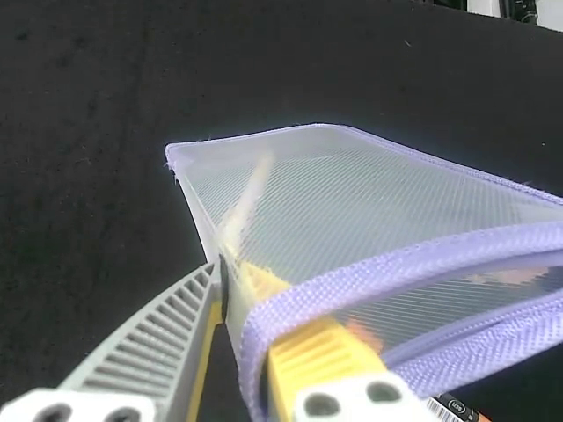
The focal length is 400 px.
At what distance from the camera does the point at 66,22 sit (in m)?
0.276

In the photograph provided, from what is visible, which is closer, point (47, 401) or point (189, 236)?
point (47, 401)

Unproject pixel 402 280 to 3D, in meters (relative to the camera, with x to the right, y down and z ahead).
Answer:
(0.032, 0.018, 0.098)

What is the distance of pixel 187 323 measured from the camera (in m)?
0.098

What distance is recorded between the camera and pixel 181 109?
0.273m

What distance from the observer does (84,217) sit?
254mm

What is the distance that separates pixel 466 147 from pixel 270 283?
0.235m

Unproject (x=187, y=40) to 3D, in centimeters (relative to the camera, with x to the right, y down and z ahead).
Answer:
(-5.9, -11.6, 28.2)

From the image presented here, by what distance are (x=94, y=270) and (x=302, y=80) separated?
0.188 metres

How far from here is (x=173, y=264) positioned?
0.836 ft

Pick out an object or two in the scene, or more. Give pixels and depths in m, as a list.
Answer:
- pouch (353,202): 0.210 m

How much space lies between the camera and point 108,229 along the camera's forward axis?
0.834ft

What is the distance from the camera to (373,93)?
288mm

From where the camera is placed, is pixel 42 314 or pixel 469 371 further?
pixel 42 314

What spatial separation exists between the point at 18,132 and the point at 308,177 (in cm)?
19.0

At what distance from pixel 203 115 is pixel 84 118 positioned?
0.254ft

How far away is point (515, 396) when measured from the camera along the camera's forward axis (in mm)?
264
